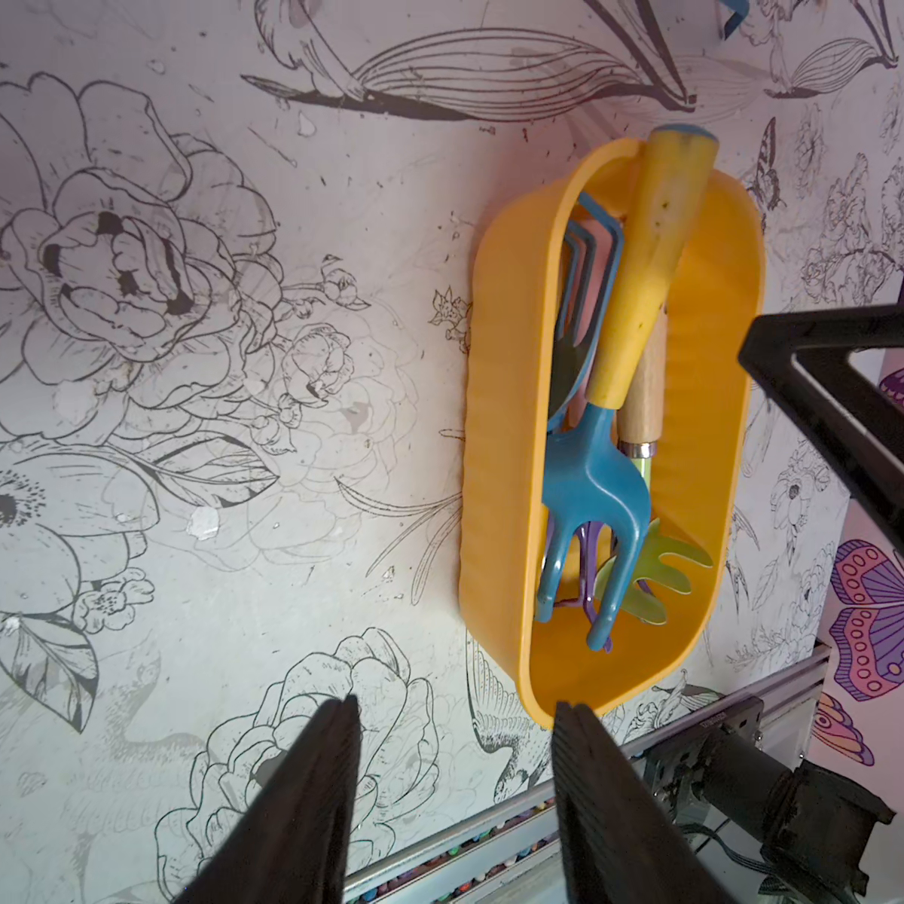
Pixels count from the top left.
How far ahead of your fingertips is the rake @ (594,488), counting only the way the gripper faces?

13.6 centimetres along the approach axis.

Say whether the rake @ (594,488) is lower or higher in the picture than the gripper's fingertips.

In the picture, the rake @ (594,488) appears higher than the gripper's fingertips.

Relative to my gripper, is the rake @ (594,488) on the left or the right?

The rake @ (594,488)? right.

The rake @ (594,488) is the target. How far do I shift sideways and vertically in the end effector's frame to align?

Shift 6.1 centimetres to the right and 3.3 centimetres down.

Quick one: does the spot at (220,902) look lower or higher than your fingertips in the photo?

In the photo, the spot at (220,902) appears lower than the fingertips.

